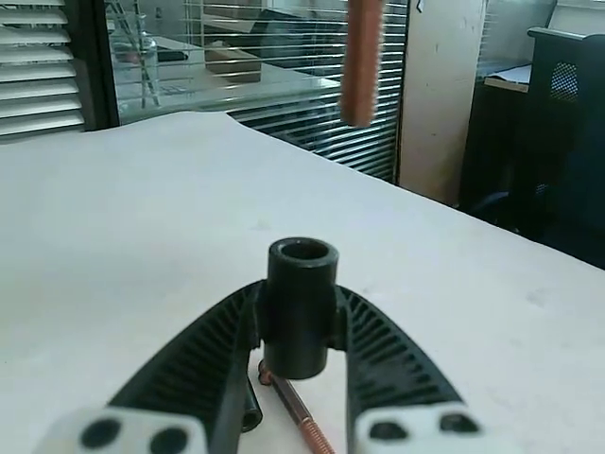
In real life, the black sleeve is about 4 cm long.
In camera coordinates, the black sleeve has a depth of 12 cm.
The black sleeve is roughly 2 cm across.
